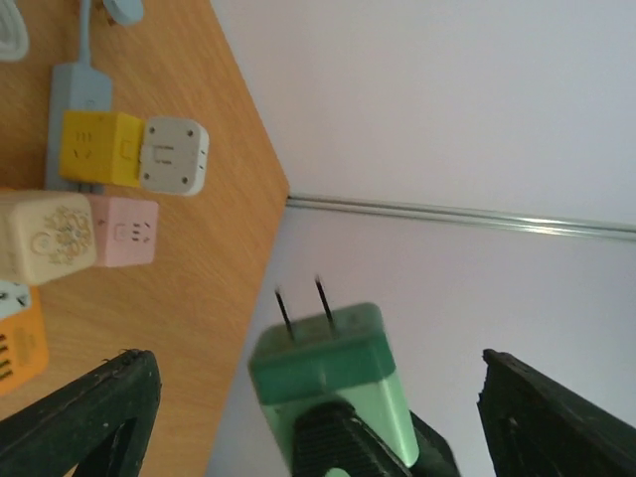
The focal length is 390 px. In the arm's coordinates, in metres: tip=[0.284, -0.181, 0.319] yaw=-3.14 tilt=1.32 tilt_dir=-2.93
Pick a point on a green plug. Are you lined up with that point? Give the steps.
Green plug: pixel (310, 362)
Spot straight below the gripper: left of the image
Offset right in the image ≈ 0.007 m
Offset up in the image ≈ -0.002 m
Image right, in the arm's axes = (cos(yaw), sin(yaw)) = (cos(-3.14), sin(-3.14)) = (-1.000, -0.002)
Image up, in the arm's axes = (-sin(yaw), cos(yaw)) = (0.002, -1.000)
Move = offset right × image right + offset up × image up = 0.007 × (-1.000, -0.002) + (-0.002) × (0.002, -1.000) = (-0.007, 0.002) m
Target = tip + move = (0.284, -0.181) + (-0.007, 0.002) = (0.277, -0.179) m
Length of the move = √((-0.007)² + 0.002²) = 0.007 m
Lined up (within 0.02 m)? 0.007 < 0.02, so yes
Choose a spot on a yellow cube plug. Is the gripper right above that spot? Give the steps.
Yellow cube plug: pixel (102, 141)
Spot straight below the gripper: left of the image
Offset right in the image ≈ 0.186 m
Offset up in the image ≈ 0.052 m
Image right, in the arm's axes = (cos(yaw), sin(yaw)) = (cos(-3.14), sin(-3.14)) = (-1.000, -0.002)
Image up, in the arm's axes = (-sin(yaw), cos(yaw)) = (0.002, -1.000)
Move = offset right × image right + offset up × image up = 0.186 × (-1.000, -0.002) + 0.052 × (0.002, -1.000) = (-0.186, -0.052) m
Target = tip + move = (0.284, -0.181) + (-0.186, -0.052) = (0.098, -0.233) m
Length of the move = √((-0.186)² + (-0.052)²) = 0.193 m
Lined up (within 0.02 m)? 0.193 ≥ 0.02, so no
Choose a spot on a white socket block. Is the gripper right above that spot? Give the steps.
White socket block: pixel (175, 144)
Spot straight below the gripper: left of the image
Offset right in the image ≈ 0.212 m
Offset up in the image ≈ 0.049 m
Image right, in the arm's axes = (cos(yaw), sin(yaw)) = (cos(-3.14), sin(-3.14)) = (-1.000, -0.002)
Image up, in the arm's axes = (-sin(yaw), cos(yaw)) = (0.002, -1.000)
Move = offset right × image right + offset up × image up = 0.212 × (-1.000, -0.002) + 0.049 × (0.002, -1.000) = (-0.212, -0.049) m
Target = tip + move = (0.284, -0.181) + (-0.212, -0.049) = (0.072, -0.230) m
Length of the move = √((-0.212)² + (-0.049)²) = 0.218 m
Lined up (within 0.02 m)? 0.218 ≥ 0.02, so no
